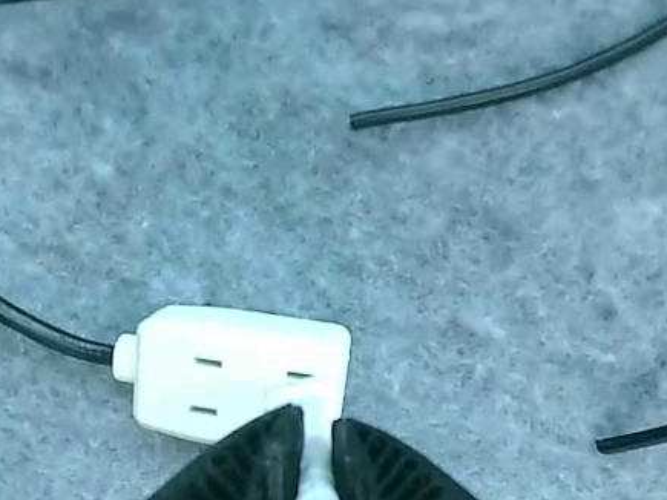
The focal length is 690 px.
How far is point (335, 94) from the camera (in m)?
0.16
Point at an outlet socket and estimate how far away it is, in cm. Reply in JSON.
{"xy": [238, 373], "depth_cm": 15.7}
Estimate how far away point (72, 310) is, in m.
0.18
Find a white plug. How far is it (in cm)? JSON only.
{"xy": [316, 496], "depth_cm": 11.5}
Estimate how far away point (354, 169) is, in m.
0.16
